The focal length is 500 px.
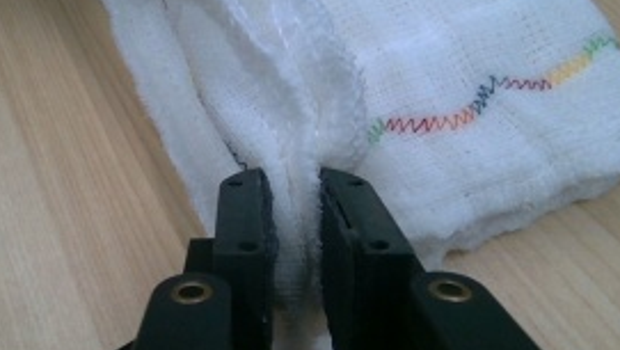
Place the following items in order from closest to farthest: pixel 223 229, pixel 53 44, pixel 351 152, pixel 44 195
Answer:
pixel 223 229 → pixel 351 152 → pixel 44 195 → pixel 53 44

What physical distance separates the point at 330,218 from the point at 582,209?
3.71 inches

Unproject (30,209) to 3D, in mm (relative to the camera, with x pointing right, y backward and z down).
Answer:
(-75, -125, 9)

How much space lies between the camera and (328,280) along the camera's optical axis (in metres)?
0.09

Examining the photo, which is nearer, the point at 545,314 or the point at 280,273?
the point at 280,273

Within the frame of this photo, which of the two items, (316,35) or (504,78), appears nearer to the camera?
(316,35)

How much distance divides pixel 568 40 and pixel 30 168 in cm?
15.1

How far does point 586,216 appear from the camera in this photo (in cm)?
14.8

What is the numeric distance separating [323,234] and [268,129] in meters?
0.03

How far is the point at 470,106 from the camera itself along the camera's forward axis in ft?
0.44

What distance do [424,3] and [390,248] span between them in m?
0.09

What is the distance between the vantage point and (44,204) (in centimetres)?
12.6

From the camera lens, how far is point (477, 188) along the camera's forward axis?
12.6cm

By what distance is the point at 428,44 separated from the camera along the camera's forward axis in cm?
13.6

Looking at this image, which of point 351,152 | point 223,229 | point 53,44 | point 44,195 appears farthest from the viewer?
point 53,44

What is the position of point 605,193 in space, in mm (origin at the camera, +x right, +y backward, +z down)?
(84, -152, 5)

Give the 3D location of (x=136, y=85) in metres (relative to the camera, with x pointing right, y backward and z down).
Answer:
(-0.052, -0.143, -0.027)

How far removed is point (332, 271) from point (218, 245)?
23 mm

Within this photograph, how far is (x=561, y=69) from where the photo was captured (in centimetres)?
14.0

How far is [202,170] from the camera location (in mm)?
118

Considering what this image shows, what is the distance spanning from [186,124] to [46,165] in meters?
0.04

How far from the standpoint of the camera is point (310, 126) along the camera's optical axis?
0.10 metres

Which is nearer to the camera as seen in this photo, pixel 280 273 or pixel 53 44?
pixel 280 273
